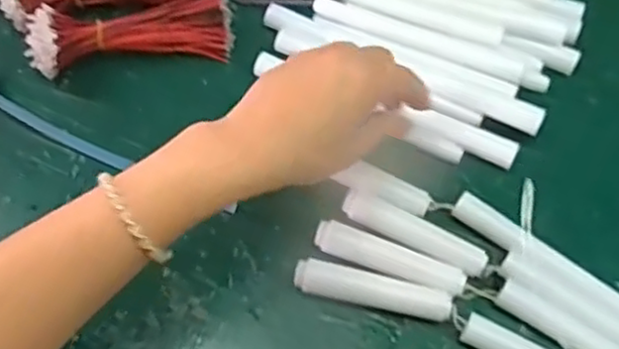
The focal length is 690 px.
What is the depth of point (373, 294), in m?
0.394
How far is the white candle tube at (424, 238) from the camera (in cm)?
42.0
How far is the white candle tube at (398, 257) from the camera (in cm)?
41.2
